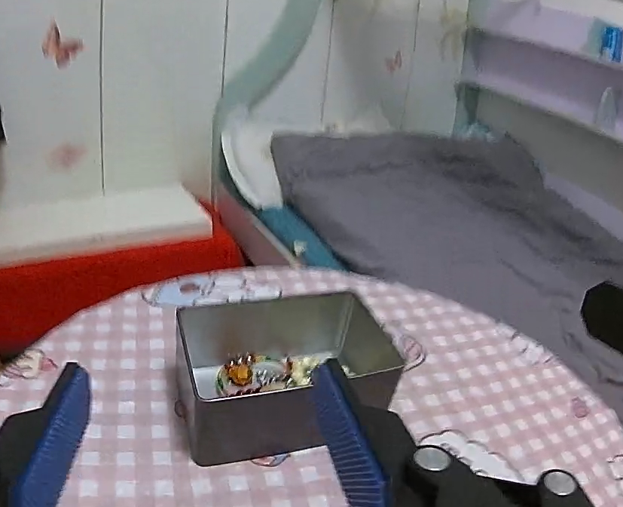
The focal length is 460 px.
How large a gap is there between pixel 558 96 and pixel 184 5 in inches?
54.75

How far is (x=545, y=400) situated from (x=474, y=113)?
6.200 feet

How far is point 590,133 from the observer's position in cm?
149.3

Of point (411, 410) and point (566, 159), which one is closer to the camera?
point (411, 410)

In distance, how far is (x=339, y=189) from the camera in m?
1.267

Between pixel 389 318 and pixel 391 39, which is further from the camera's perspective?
pixel 391 39

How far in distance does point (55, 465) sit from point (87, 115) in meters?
1.400

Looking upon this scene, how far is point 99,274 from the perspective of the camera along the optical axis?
1.125 meters

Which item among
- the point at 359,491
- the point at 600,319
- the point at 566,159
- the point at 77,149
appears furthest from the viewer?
the point at 566,159

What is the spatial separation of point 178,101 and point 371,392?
1302 millimetres

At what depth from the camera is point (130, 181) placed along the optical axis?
55.93 inches

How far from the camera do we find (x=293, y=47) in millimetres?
1462

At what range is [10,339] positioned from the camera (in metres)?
1.058

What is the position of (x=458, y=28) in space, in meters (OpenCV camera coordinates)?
(0.686, -0.951, 1.797)

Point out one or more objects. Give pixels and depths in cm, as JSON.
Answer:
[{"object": "silver metal tin", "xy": [260, 420], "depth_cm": 27.2}]

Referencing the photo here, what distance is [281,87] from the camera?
152.9cm

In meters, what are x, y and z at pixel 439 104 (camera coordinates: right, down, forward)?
(0.582, -0.634, 1.921)

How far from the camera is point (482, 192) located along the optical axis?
139.6 cm
